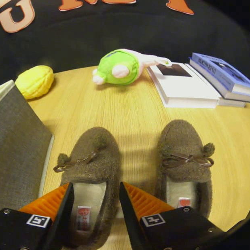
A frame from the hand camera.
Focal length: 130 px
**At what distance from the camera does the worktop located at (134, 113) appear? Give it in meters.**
roughly 0.317 m

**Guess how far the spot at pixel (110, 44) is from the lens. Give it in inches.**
roughly 21.1 in

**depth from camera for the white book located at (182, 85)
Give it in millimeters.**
roughly 331 mm

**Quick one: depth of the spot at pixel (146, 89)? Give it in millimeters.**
roughly 374 mm

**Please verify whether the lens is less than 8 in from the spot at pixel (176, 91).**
nope

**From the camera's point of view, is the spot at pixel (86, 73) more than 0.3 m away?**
yep

